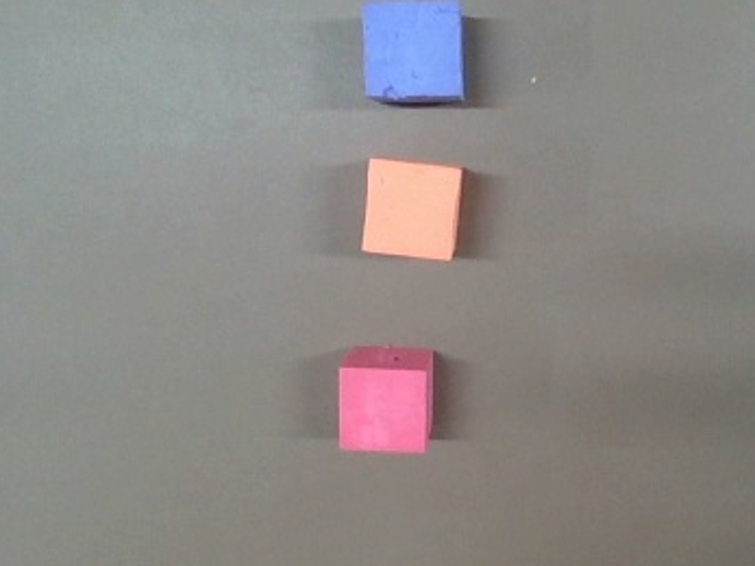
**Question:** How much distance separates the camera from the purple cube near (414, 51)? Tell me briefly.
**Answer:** The depth is 53.4 cm.

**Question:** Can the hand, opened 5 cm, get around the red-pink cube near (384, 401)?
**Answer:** no

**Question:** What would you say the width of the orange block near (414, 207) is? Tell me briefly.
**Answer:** Around 6.2 cm across.

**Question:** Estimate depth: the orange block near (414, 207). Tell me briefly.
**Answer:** Looks like 54.8 cm.

